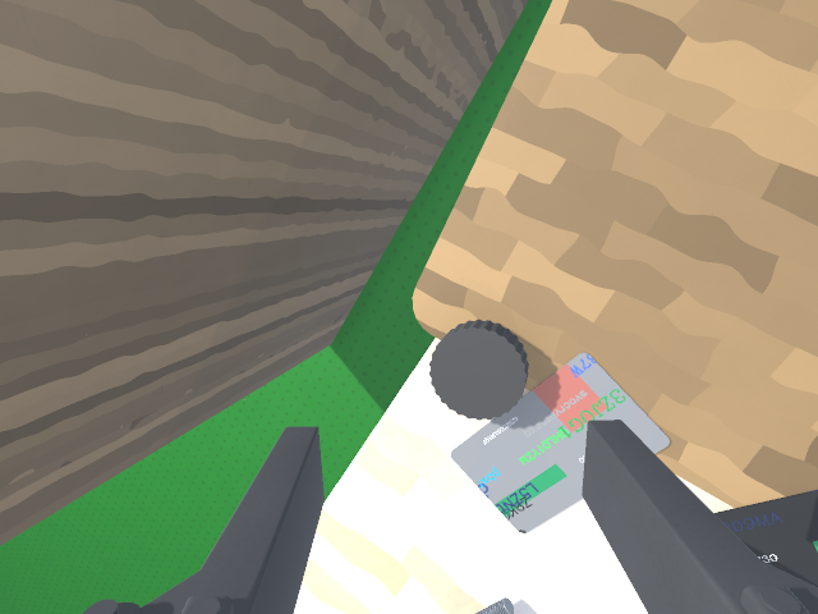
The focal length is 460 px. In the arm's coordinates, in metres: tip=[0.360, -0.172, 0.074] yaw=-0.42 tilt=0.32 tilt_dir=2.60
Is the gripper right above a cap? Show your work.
Cap: pixel (479, 370)
Spot straight below the gripper: (494, 365)
Offset right in the picture: about -0.006 m
Offset up in the picture: about -0.003 m
Picture right, in the arm's axes = (cos(yaw), sin(yaw)) = (cos(-0.42), sin(-0.42)) = (0.913, -0.408)
Picture up, in the arm's axes = (-sin(yaw), cos(yaw)) = (0.408, 0.913)
Move = offset right * picture right + offset up * picture up = -0.006 * (0.913, -0.408) + (-0.003) * (0.408, 0.913) = (-0.007, 0.000) m
New position = tip + move = (0.360, -0.172) + (-0.007, 0.000) = (0.353, -0.172) m
Length of the move = sqrt((-0.007)^2 + 0.000^2) = 0.007 m
Lined up (within 0.02 m)? 0.007 < 0.02, so yes
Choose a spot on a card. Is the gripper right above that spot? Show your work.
Card: pixel (548, 443)
Spot straight below the gripper: (494, 365)
Offset right in the picture: about 0.024 m
Offset up in the picture: about -0.041 m
Picture right, in the arm's axes = (cos(yaw), sin(yaw)) = (cos(-0.42), sin(-0.42)) = (0.913, -0.408)
Picture up, in the arm's axes = (-sin(yaw), cos(yaw)) = (0.408, 0.913)
Move = offset right * picture right + offset up * picture up = 0.024 * (0.913, -0.408) + (-0.041) * (0.408, 0.913) = (0.005, -0.047) m
New position = tip + move = (0.360, -0.172) + (0.005, -0.047) = (0.365, -0.219) m
Length of the move = sqrt(0.005^2 + (-0.047)^2) = 0.047 m
Lined up (within 0.02 m)? 0.047 >= 0.02, so no
